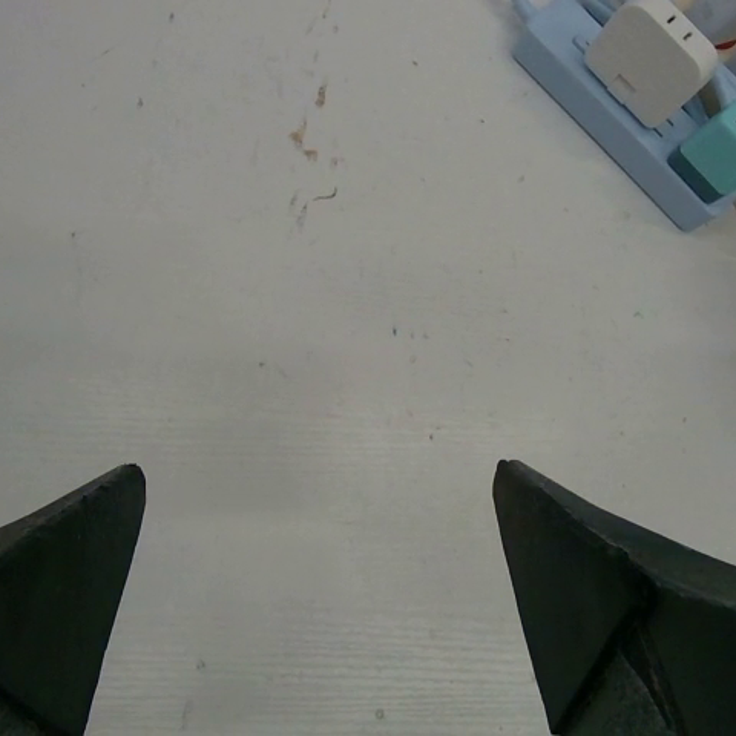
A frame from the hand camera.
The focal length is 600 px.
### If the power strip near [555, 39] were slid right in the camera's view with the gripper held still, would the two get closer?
No

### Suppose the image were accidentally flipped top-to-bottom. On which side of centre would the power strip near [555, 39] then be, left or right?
Right

